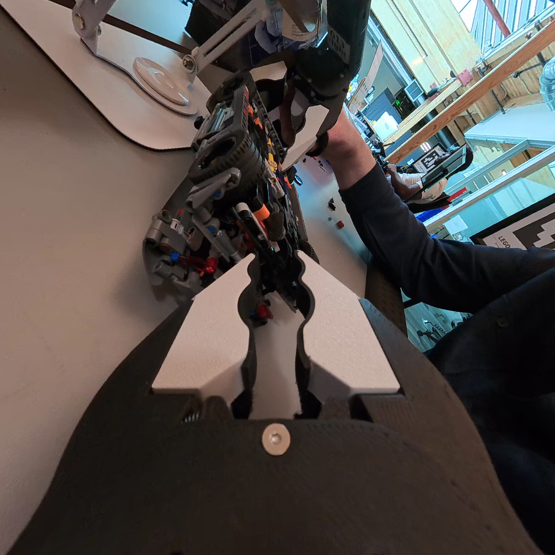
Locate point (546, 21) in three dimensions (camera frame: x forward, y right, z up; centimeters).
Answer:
(326.5, 377.6, 358.5)

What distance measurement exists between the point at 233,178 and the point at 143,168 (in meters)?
0.14

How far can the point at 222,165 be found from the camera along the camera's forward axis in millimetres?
123

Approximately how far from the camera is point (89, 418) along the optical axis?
0.06m

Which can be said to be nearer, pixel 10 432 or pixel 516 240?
pixel 10 432

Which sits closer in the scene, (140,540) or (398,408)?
(140,540)

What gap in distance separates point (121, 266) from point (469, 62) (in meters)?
7.32

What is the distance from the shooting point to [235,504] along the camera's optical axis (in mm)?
41

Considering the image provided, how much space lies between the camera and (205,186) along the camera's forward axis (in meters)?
0.12

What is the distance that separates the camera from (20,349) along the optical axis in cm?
10.5

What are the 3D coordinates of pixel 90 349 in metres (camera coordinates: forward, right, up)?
(0.121, -0.097, -0.038)

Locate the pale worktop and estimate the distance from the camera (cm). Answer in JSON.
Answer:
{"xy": [60, 240], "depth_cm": 13.5}

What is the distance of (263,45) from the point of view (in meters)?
0.52

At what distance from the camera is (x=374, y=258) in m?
0.51

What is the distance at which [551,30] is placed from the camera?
2.58 m

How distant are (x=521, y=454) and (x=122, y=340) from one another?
1.301 feet

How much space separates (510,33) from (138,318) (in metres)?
7.03

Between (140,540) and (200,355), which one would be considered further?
(200,355)
